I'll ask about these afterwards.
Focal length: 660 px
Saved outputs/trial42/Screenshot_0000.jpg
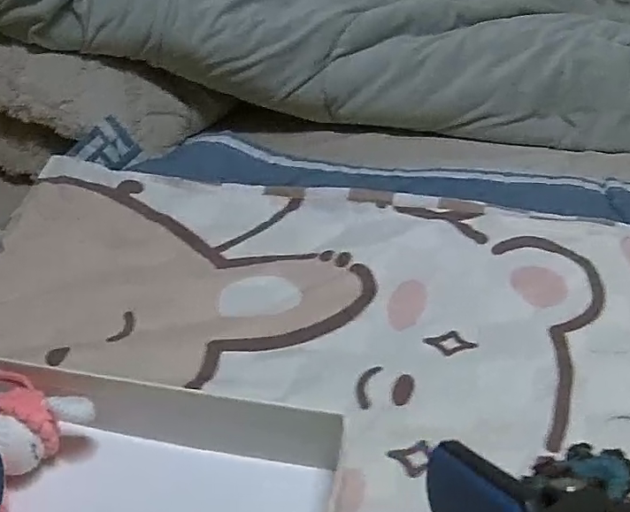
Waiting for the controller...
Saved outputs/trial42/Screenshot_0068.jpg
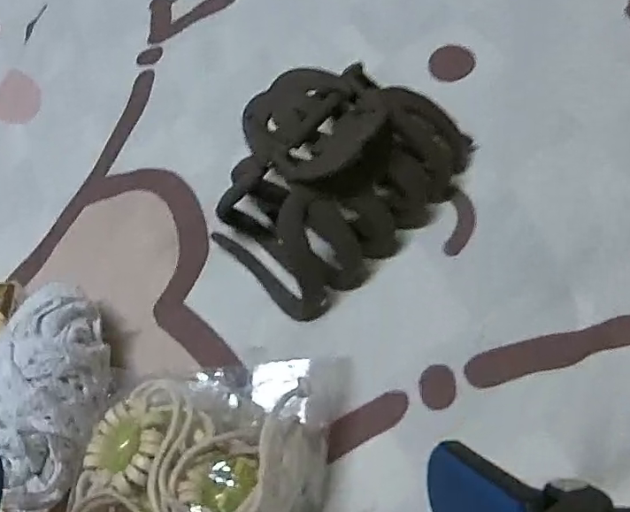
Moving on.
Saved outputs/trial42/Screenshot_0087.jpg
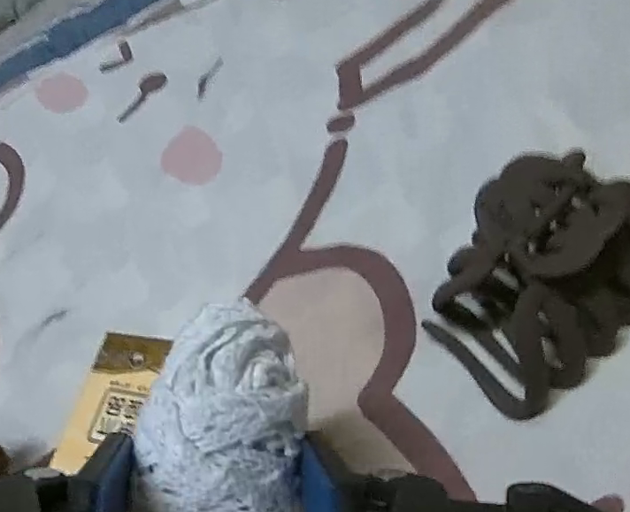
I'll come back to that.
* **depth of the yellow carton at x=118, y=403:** 232 mm
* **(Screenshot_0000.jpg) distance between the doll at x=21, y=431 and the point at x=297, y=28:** 517 mm
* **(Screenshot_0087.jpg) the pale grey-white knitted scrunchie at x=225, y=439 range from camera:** 122 mm
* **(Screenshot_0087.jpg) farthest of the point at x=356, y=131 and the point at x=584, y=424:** the point at x=356, y=131
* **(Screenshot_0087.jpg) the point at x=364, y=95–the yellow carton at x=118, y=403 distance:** 179 mm
